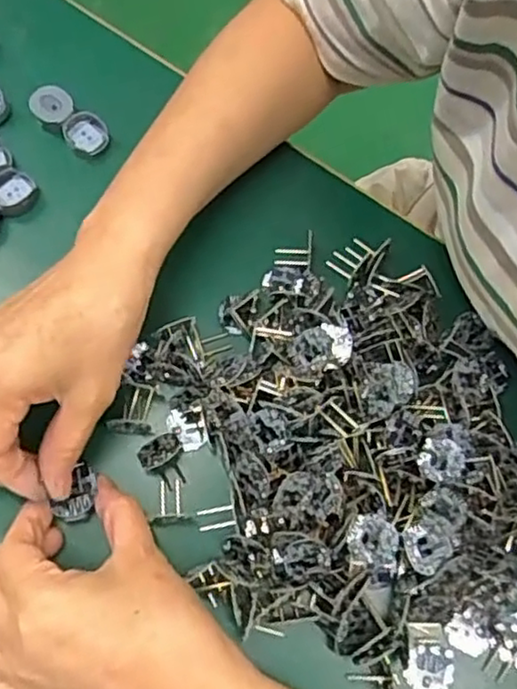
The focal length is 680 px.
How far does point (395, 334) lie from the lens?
393 mm

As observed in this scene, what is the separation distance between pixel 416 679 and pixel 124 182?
29.2cm

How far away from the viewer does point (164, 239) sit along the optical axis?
33.8 cm

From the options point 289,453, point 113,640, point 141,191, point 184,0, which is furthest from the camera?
point 184,0

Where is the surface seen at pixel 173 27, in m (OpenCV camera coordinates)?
(-0.198, -0.737, 1.509)

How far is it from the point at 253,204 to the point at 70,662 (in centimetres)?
26.3

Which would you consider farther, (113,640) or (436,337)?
(436,337)

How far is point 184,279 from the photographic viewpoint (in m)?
0.41

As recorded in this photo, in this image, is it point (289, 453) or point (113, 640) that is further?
point (289, 453)

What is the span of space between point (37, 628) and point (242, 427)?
0.13m

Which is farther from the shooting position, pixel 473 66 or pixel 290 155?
pixel 290 155

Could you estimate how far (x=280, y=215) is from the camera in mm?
423

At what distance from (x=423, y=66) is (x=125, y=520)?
0.890 ft

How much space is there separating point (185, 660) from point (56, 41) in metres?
0.40

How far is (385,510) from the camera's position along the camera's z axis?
35.5 cm

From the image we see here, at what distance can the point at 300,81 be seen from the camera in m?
0.39

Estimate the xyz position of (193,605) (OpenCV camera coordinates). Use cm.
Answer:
(-2.8, 11.0, 30.2)

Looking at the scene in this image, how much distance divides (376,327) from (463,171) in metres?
0.10

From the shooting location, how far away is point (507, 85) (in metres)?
0.30

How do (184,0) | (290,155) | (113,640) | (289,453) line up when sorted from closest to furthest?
1. (113,640)
2. (289,453)
3. (290,155)
4. (184,0)

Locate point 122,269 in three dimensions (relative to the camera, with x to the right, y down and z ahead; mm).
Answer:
(-66, -37, 325)

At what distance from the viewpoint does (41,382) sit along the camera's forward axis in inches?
12.03

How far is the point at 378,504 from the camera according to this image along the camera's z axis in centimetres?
35.9
